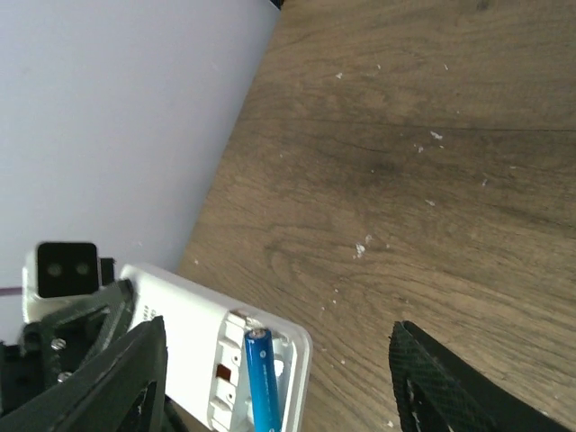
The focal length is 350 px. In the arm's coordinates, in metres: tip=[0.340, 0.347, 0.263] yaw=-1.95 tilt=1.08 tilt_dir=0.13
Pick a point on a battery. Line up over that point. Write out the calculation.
Battery: pixel (258, 337)
Spot straight below the gripper: (517, 368)
Offset right in the image ≈ -0.030 m
Offset up in the image ≈ 0.005 m
Image right, in the arm's axes = (cos(yaw), sin(yaw)) = (cos(-1.95), sin(-1.95)) = (-0.370, -0.929)
Image up, in the arm's axes = (-sin(yaw), cos(yaw)) = (0.929, -0.370)
Move = offset right × image right + offset up × image up = -0.030 × (-0.370, -0.929) + 0.005 × (0.929, -0.370) = (0.016, 0.026) m
Goal = tip + move = (0.340, 0.347) + (0.016, 0.026) = (0.356, 0.373) m
Length of the move = √(0.016² + 0.026²) = 0.031 m
Lined up to begin with (within 0.02 m)? 0.031 ≥ 0.02, so no
